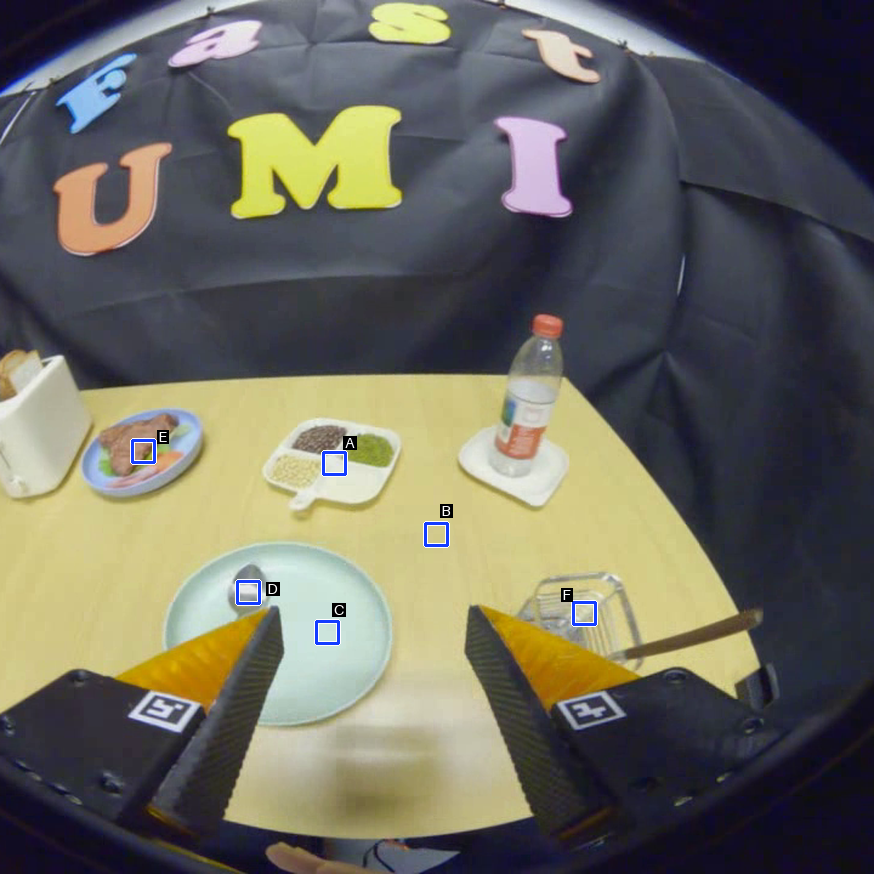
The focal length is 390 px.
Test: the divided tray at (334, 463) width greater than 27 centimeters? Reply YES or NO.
NO

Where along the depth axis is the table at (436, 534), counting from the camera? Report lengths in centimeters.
42.1 centimeters

